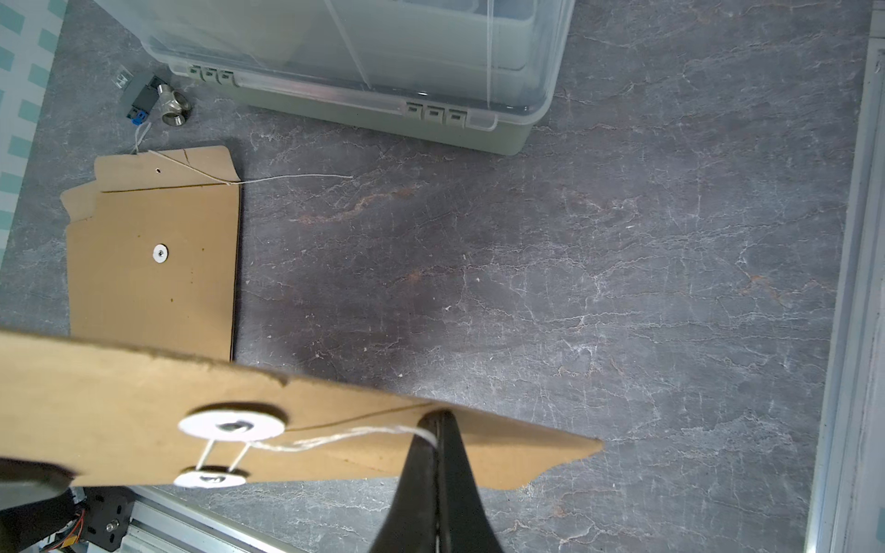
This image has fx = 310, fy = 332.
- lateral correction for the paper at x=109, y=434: left
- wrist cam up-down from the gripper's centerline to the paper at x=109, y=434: 5 millimetres up
